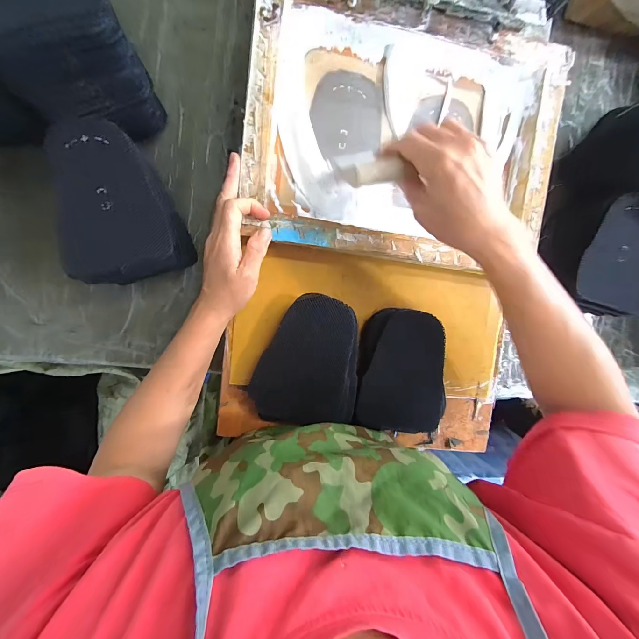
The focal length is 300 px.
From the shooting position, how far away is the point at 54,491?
0.773 ft

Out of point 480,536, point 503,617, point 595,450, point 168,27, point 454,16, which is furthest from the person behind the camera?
point 168,27

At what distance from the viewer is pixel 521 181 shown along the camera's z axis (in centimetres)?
35.9

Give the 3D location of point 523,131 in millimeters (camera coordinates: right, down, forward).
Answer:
(249, -228, 363)

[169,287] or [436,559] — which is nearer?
[436,559]

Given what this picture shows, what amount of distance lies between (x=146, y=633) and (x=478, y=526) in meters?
0.198

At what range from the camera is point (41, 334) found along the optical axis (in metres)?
0.363

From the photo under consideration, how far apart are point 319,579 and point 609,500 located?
203mm

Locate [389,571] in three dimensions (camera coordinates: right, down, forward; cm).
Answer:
(4.0, 14.5, 17.1)

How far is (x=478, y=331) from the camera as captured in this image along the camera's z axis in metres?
0.395

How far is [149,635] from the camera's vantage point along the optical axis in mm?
145

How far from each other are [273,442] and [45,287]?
13.45 inches

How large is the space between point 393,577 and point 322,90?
44.4cm

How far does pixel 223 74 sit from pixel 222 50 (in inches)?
1.09

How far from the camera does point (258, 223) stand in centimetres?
32.1

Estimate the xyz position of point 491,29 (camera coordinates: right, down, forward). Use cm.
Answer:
(18.7, -31.7, 32.5)

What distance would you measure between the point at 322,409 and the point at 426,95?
393 mm

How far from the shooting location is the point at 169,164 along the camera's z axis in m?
0.370

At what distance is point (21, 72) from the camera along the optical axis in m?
0.235

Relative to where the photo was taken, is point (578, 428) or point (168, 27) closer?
point (578, 428)

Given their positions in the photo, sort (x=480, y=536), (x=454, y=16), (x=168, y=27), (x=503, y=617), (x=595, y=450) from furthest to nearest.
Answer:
(x=168, y=27) → (x=454, y=16) → (x=595, y=450) → (x=480, y=536) → (x=503, y=617)

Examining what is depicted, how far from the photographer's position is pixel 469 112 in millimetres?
364
